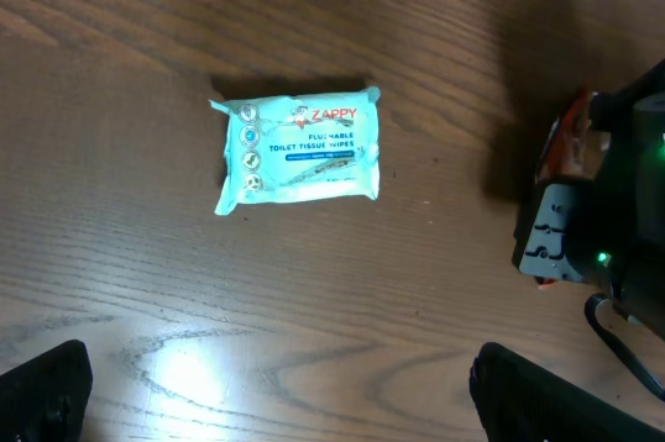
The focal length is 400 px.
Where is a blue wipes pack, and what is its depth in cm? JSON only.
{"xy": [302, 153], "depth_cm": 27.5}
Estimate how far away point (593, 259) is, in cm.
22.9
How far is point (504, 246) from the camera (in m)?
0.362
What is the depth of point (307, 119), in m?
0.272
